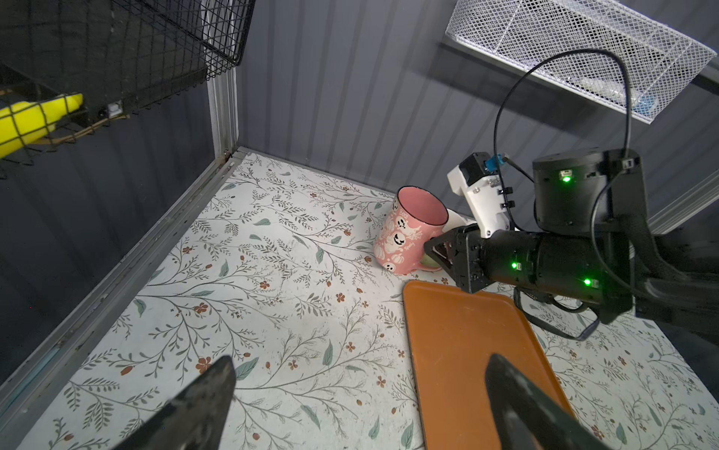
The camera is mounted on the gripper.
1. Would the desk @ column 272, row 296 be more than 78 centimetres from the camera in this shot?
No.
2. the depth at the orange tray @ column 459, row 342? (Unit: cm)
44.2 centimetres.
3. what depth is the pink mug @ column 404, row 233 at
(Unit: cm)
39.5 centimetres.
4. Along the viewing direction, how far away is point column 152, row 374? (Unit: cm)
29.8 centimetres.
